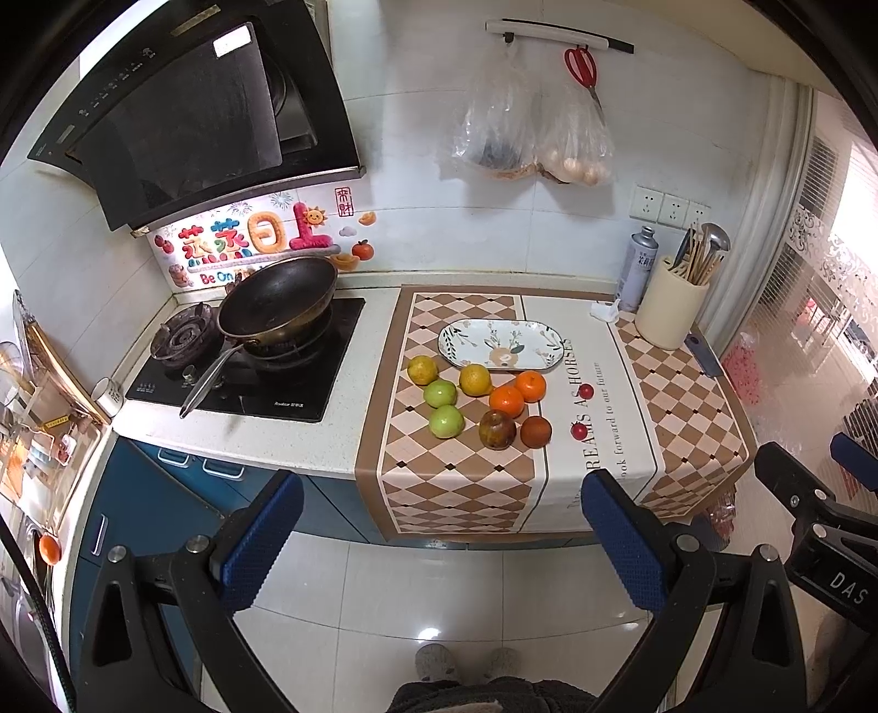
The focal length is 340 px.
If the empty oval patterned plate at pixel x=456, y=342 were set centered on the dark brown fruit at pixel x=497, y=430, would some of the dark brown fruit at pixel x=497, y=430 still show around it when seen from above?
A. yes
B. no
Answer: B
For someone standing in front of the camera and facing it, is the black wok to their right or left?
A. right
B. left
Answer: A
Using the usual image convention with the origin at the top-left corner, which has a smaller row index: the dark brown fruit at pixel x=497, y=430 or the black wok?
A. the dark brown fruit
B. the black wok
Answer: B
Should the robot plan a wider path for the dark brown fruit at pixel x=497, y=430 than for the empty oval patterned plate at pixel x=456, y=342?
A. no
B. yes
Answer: A
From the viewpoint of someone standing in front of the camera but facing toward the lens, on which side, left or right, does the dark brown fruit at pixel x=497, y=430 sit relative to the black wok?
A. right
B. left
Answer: B
